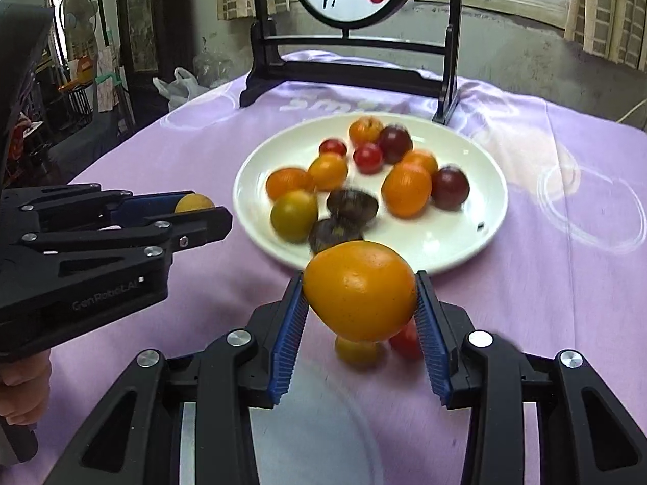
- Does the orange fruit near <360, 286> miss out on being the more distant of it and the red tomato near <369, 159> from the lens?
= yes
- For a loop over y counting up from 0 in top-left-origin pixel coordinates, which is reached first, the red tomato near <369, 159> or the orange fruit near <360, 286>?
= the red tomato
